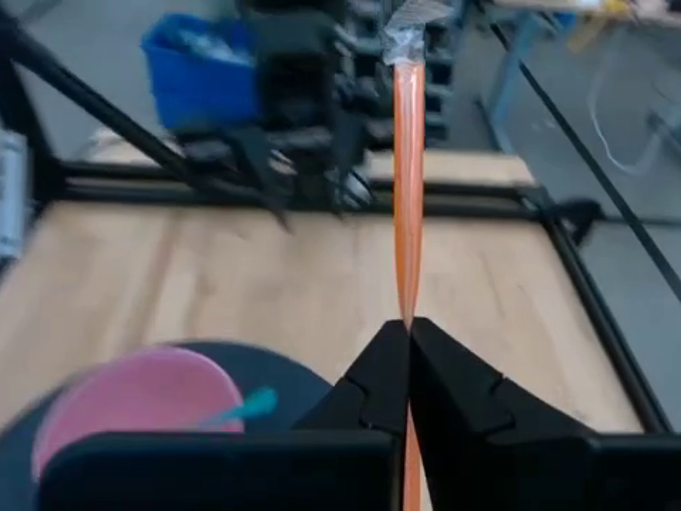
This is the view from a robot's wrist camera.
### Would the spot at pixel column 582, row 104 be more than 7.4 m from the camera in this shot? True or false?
false

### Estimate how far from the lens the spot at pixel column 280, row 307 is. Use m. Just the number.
0.557

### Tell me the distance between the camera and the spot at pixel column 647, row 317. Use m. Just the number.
1.779

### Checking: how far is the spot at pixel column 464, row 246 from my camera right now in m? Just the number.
0.657

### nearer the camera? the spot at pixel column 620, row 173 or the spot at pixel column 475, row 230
spot at pixel column 475, row 230

